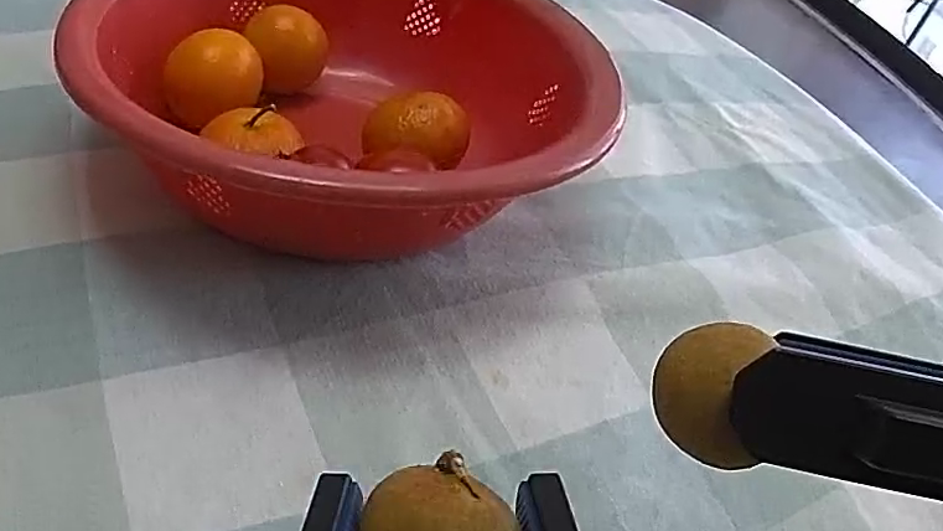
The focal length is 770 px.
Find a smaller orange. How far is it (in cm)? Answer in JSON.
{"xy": [430, 123], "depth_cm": 26.4}
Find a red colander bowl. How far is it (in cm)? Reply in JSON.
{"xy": [409, 16], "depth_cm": 32.6}
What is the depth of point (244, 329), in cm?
22.3
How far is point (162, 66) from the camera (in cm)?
27.0
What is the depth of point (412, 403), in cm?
21.9
